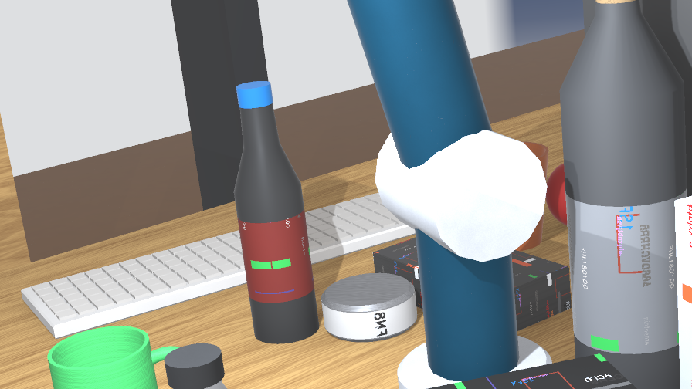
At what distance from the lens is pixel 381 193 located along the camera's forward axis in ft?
2.898

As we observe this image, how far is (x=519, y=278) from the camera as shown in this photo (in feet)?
3.385

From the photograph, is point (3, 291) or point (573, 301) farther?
point (3, 291)

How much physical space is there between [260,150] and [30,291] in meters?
0.352

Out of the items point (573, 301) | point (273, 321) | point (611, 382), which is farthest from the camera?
point (273, 321)

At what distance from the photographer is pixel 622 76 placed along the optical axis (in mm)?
815

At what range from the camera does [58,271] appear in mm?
1311

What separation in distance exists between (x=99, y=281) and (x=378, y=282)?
1.039 feet

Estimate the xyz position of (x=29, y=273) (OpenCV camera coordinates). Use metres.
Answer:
(-0.353, 0.088, 1.314)

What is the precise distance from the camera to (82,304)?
3.794ft

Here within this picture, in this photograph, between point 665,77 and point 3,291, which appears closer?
point 665,77

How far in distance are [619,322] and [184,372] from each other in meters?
0.385

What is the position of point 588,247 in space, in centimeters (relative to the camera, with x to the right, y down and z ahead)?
(17.7, 3.9, 86.1)

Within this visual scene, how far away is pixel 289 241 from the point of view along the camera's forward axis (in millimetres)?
1030

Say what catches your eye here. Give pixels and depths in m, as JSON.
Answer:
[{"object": "keyboard", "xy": [197, 269], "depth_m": 1.215}, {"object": "can", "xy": [369, 307], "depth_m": 1.026}, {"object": "bottle", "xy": [273, 226], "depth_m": 1.021}]

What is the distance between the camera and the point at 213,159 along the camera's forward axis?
111.11 inches

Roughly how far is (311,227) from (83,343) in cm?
44.3

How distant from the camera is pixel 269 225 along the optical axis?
40.20 inches
